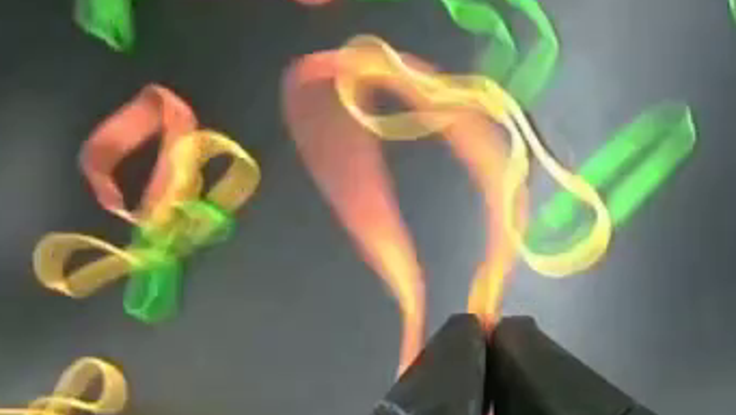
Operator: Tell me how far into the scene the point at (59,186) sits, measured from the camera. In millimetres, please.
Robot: Estimated at 399 millimeters.
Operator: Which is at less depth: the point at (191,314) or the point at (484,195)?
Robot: I'd say the point at (484,195).
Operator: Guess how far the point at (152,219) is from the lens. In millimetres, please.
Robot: It's 369 millimeters away.
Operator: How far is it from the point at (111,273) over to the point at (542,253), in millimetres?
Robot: About 229 millimeters apart.
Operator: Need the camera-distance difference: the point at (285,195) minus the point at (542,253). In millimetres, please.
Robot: 55 millimeters farther.
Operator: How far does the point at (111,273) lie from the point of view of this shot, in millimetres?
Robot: Its depth is about 381 millimeters.
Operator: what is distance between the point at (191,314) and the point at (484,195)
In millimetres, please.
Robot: The distance is about 162 millimeters.
